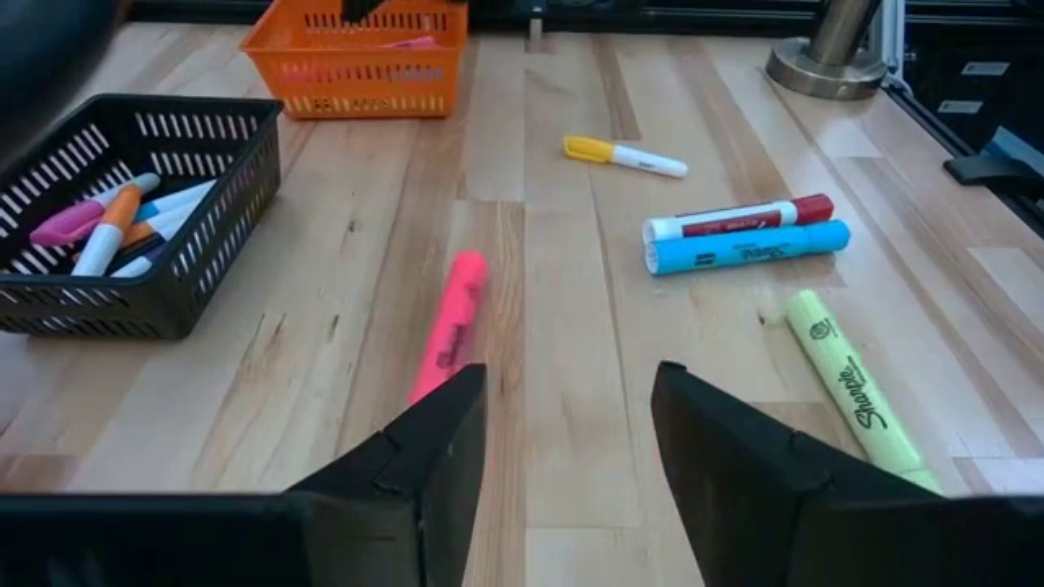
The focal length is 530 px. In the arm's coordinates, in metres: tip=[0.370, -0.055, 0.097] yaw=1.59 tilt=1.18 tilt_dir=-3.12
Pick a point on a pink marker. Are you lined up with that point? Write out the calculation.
Pink marker: at (447, 325)
Where the gripper would land, going straight down: (560, 581)
Offset right in the image ≈ -0.048 m
Offset up in the image ≈ 0.107 m
Image right, in the arm's axes = (cos(yaw), sin(yaw)) = (cos(1.59), sin(1.59)) = (-0.019, 1.000)
Image up, in the arm's axes = (-sin(yaw), cos(yaw)) = (-1.000, -0.019)
Move = offset right × image right + offset up × image up = -0.048 × (-0.019, 1.000) + 0.107 × (-1.000, -0.019) = (-0.106, -0.050) m
Target = tip + move = (0.370, -0.055) + (-0.106, -0.050) = (0.264, -0.105) m
Length of the move = √((-0.106)² + (-0.050)²) = 0.117 m
Lined up (within 0.02 m)? 0.117 ≥ 0.02, so no
